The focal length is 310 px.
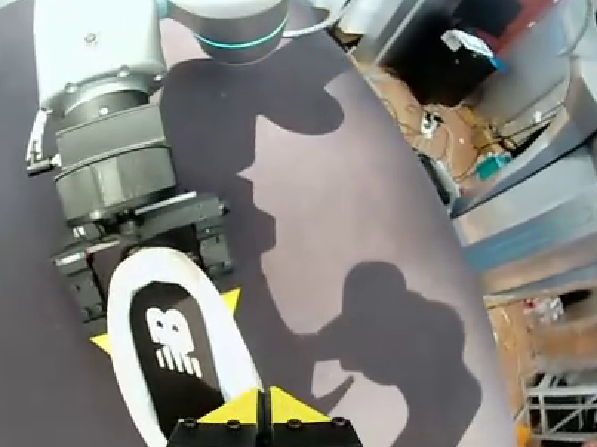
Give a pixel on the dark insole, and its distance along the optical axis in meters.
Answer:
[174, 342], 0.206 meters

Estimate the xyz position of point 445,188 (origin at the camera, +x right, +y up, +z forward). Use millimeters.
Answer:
(554, 145, 1093)

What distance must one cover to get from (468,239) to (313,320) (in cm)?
60.3

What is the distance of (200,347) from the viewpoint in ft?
0.69

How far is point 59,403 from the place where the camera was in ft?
0.59

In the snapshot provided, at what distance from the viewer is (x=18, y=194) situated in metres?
0.23

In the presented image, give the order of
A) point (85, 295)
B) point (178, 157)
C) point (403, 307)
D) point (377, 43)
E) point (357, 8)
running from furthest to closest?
1. point (377, 43)
2. point (357, 8)
3. point (403, 307)
4. point (178, 157)
5. point (85, 295)

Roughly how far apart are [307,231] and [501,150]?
2.20 metres

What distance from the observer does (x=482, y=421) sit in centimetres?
32.6

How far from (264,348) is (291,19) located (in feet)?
1.81

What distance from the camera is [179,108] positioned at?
34.1 cm

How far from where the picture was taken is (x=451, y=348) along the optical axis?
346 millimetres

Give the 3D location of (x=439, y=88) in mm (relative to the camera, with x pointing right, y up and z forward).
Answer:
(944, 925, 1808)

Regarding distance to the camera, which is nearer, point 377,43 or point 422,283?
point 422,283

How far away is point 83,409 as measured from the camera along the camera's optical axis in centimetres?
18.8

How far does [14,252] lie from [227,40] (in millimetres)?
288

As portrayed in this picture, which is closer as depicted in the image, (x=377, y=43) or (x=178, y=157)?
(x=178, y=157)

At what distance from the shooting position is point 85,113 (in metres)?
0.15
